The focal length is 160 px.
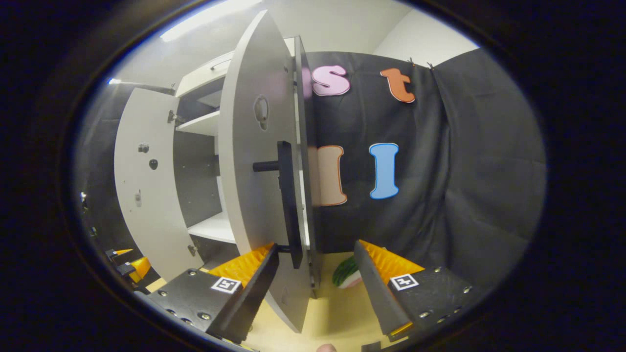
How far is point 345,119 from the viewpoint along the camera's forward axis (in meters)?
0.660

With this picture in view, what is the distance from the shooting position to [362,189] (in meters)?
0.712

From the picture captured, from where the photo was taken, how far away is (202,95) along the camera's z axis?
44.4cm

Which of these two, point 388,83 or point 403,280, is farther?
point 388,83

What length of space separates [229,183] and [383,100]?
796 millimetres

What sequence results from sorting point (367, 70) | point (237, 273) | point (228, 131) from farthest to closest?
point (367, 70), point (228, 131), point (237, 273)

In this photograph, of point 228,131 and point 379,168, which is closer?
point 228,131

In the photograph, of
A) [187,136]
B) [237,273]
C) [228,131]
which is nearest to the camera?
[237,273]

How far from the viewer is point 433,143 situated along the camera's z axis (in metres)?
0.619

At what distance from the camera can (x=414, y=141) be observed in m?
0.643

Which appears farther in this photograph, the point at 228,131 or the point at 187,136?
the point at 187,136

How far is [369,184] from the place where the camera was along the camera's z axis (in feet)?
2.309

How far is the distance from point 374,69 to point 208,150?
988 mm

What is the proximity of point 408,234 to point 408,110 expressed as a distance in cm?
77.0

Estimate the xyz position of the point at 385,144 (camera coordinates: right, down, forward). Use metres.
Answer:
(0.338, -0.188, 0.664)

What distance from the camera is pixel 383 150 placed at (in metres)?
0.670

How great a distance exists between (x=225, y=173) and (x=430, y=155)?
34.09 inches

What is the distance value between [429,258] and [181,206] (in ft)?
4.775

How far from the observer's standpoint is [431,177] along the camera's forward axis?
0.653 meters

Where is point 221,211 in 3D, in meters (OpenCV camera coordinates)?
(-0.481, 0.189, 0.709)

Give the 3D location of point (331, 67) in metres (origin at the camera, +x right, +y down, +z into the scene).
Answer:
(0.096, -0.662, 0.605)

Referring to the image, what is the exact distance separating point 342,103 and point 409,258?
1119 mm

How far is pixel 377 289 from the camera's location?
6.9 centimetres
